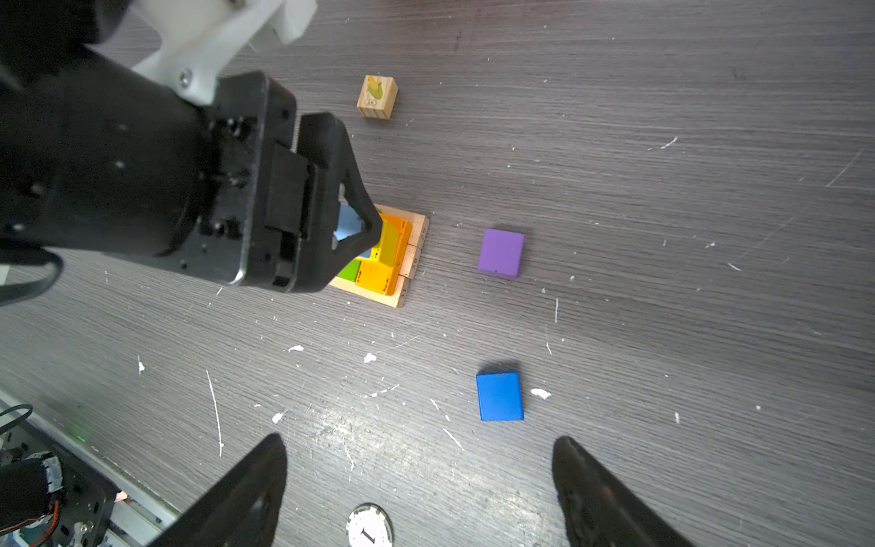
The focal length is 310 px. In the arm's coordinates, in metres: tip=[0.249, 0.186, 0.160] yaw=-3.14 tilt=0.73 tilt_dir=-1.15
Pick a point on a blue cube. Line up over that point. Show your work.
Blue cube: pixel (499, 397)
Spot straight below the gripper: (479, 385)
Gap right in the picture ~ 0.013 m
Gap up in the picture ~ -0.006 m
Picture right, in the arm's axes = (cos(yaw), sin(yaw)) = (cos(-3.14), sin(-3.14)) = (-1.000, -0.002)
Picture up, in the arm's axes = (-sin(yaw), cos(yaw)) = (0.002, -1.000)
Move = gap right * picture right + gap up * picture up = 0.013 * (-1.000, -0.002) + (-0.006) * (0.002, -1.000) = (-0.013, 0.006) m
Target = tip + move = (0.249, 0.186) + (-0.013, 0.006) = (0.236, 0.192) m
Distance to move = sqrt((-0.013)**2 + 0.006**2) = 0.014 m
Already lined up (within 0.02 m)? 0.014 < 0.02, so yes
